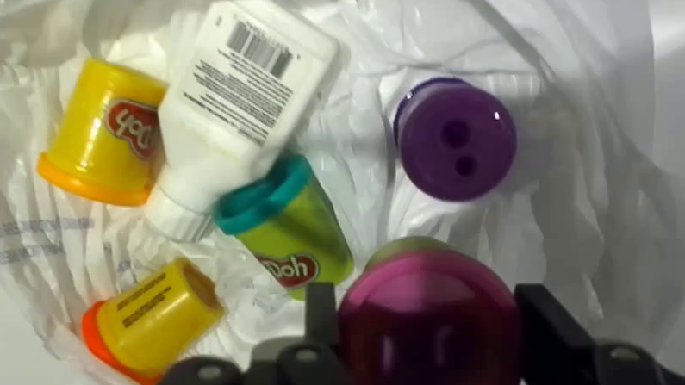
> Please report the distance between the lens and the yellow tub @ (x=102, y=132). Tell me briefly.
10.7 inches or so.
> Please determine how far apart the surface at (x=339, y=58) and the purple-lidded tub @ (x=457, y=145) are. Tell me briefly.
It's about 2.6 inches.
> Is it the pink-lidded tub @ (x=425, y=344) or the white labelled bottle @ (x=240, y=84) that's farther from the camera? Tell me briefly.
The white labelled bottle is more distant.
